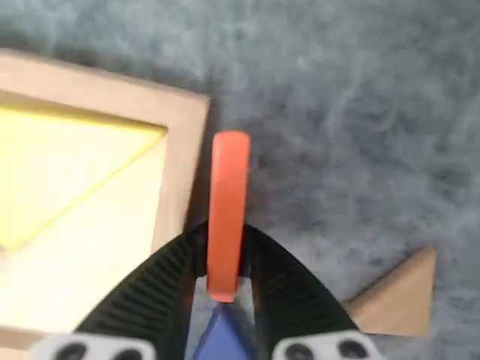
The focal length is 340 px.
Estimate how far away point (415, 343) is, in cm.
13.9
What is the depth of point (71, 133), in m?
0.10
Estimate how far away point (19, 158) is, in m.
0.10
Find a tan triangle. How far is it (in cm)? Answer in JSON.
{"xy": [394, 307], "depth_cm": 12.3}
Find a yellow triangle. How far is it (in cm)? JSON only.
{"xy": [58, 154], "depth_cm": 10.0}
